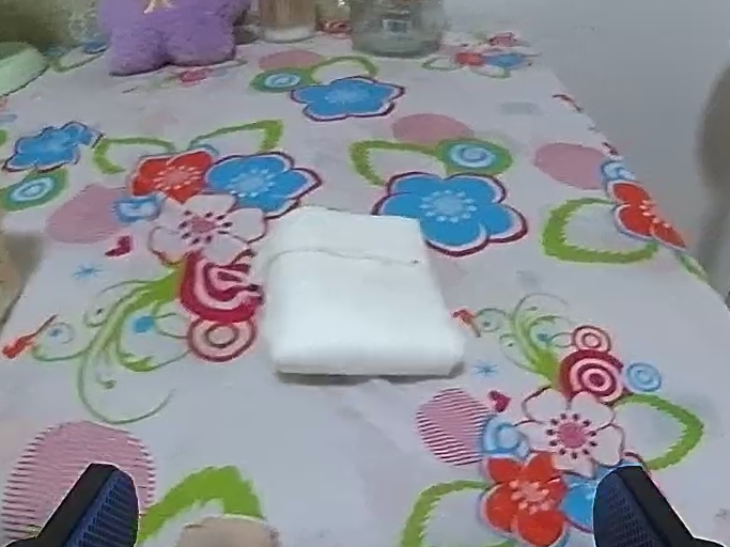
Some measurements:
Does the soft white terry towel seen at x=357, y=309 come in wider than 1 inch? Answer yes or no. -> yes
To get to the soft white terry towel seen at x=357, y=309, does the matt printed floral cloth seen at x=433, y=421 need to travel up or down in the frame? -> up
